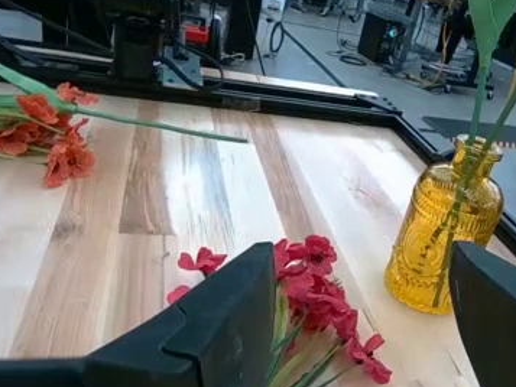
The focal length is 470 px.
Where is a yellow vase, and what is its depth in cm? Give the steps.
Location: (418, 267)
Edges: (409, 206), (488, 241)
Apparent span = √((488 − 409)² + (241 − 206)²) = 86 px
Real span ≈ 6.1 cm
Depth = focal length × real span ÷ apparent span = 470 × 6.1 ÷ 86 = 33.3 cm
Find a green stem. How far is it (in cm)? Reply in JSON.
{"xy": [80, 110], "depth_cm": 44.1}
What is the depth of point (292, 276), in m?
0.293
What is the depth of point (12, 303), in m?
0.274
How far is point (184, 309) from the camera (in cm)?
7.1
